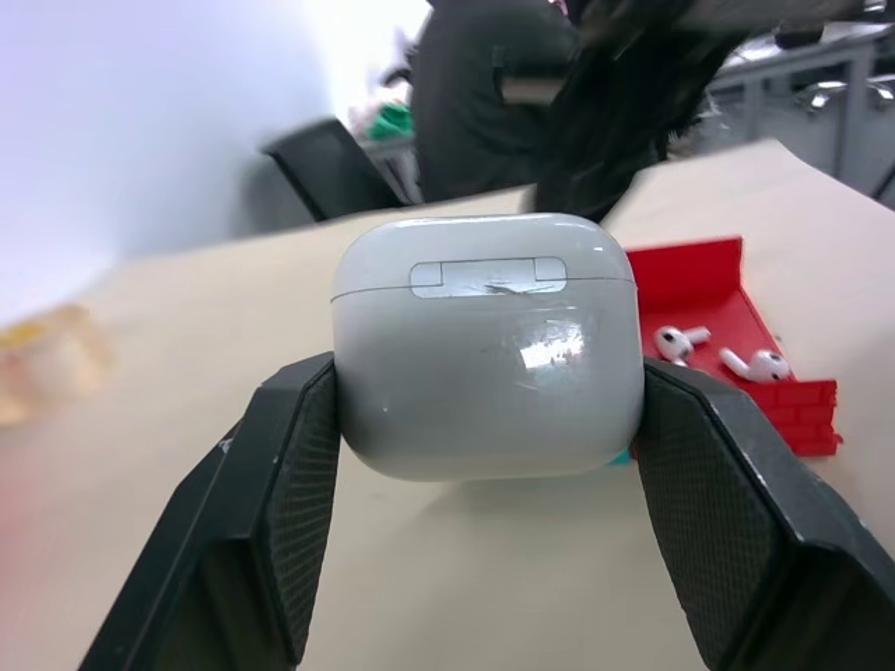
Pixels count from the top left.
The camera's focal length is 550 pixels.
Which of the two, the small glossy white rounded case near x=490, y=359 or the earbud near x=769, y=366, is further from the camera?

the earbud

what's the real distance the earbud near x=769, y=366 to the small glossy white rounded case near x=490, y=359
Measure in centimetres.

about 20.7cm

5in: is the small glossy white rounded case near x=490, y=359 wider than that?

no

